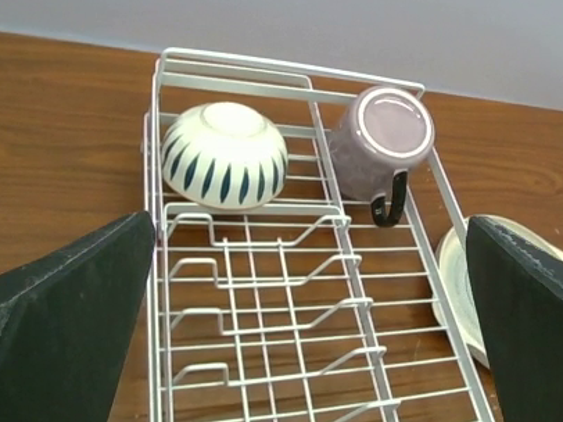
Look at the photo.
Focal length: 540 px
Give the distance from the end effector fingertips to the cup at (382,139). 33.2 cm
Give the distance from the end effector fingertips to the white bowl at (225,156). 29.3 cm
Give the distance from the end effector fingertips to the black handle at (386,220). 35.9 cm
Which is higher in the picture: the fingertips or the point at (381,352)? the fingertips
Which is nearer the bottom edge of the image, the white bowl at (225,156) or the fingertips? the fingertips
